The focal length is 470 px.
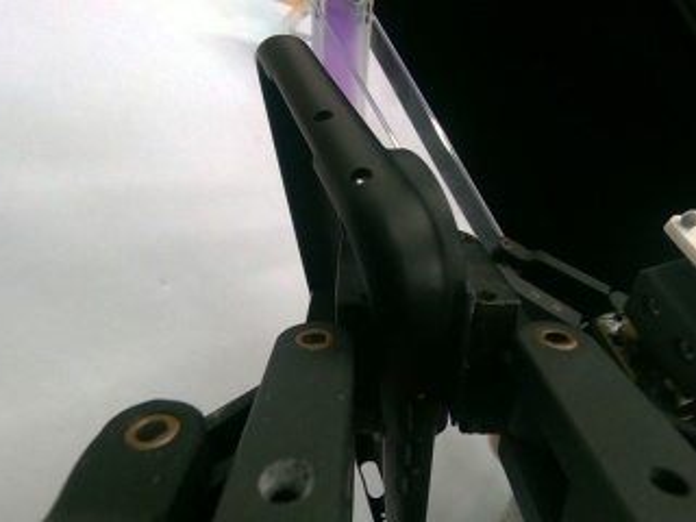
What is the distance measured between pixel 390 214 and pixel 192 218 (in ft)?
0.717

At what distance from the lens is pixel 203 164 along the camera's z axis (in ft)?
0.979

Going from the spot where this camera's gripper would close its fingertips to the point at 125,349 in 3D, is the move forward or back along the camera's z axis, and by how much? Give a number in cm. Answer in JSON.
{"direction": "forward", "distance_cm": 10.1}

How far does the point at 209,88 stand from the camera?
0.335m

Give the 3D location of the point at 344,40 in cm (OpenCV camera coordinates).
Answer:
(-0.3, -17.8, 38.0)

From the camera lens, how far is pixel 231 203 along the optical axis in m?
0.301

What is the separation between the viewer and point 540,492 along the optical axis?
6.7 cm

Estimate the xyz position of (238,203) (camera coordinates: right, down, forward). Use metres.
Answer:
(-0.071, -0.037, 0.305)

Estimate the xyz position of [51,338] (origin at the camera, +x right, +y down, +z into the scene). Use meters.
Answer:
(-0.121, 0.031, 0.193)

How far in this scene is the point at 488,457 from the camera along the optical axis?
37.6 cm

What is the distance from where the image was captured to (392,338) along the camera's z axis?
79 millimetres

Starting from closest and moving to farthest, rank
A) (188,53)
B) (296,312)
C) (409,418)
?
(409,418) → (296,312) → (188,53)

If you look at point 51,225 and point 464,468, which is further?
point 464,468

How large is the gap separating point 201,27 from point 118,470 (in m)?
0.377

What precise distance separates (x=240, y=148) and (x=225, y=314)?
128 millimetres

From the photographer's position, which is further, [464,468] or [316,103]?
[464,468]

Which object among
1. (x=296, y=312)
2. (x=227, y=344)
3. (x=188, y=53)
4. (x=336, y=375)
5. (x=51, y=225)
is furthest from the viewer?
(x=188, y=53)

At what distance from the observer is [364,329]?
0.084 m

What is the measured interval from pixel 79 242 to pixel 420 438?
0.195 meters

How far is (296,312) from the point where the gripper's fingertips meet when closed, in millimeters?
194

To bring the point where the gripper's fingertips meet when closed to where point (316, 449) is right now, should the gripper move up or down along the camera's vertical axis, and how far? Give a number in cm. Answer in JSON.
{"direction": "down", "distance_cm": 1.9}

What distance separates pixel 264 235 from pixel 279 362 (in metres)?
0.246

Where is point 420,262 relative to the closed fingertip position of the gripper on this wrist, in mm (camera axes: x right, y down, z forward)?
(0, -2, -36)

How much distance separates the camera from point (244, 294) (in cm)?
27.5

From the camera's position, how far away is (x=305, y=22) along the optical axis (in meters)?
0.383

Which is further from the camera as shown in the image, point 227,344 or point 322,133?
point 227,344

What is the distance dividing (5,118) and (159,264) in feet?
0.313
